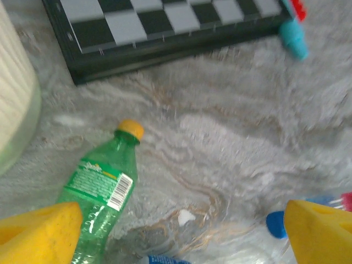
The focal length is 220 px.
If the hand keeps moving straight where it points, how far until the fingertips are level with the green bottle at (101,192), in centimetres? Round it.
Around 8 cm.
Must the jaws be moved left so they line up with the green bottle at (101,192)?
Yep.
